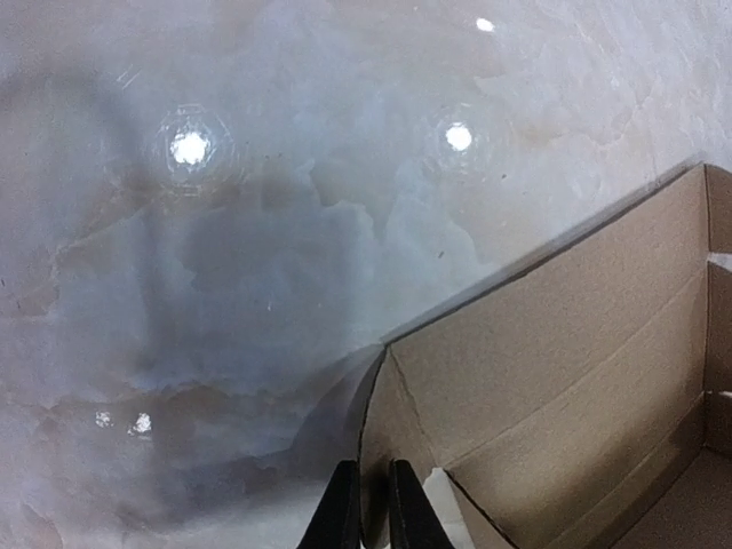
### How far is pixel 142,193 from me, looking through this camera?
About 79 mm.

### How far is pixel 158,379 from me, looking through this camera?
About 86 mm.

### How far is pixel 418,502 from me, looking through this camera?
About 72 mm.

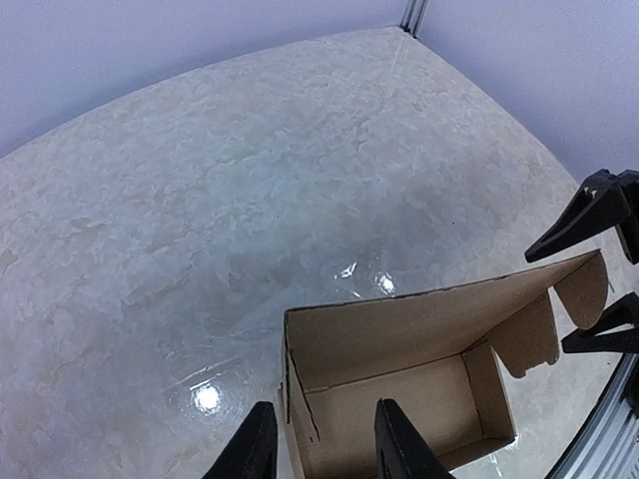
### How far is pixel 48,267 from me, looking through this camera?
About 299 mm.

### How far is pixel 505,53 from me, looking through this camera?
About 544 mm.

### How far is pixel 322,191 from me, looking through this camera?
About 390 mm.

